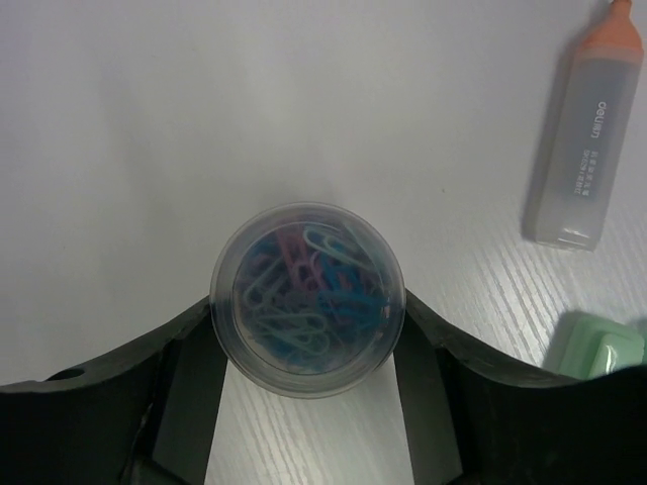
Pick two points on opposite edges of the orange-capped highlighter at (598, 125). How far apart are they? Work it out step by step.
Actual size ≈ 2.4 cm
Edge pixels: (561, 116), (624, 131)
Size in the image = √((624 - 561)² + (131 - 116)²) = 65 px
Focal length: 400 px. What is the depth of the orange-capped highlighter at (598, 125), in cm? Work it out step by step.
Distance from the camera = focal length × actual size / size in the image = 400 × 2.4 / 65 = 14.8 cm
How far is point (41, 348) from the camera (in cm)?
19.0
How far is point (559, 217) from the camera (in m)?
0.158
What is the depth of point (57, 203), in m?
0.191
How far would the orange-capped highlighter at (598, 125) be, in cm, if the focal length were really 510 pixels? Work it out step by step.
Distance from the camera = focal length × actual size / size in the image = 510 × 2.4 / 65 = 18.8 cm
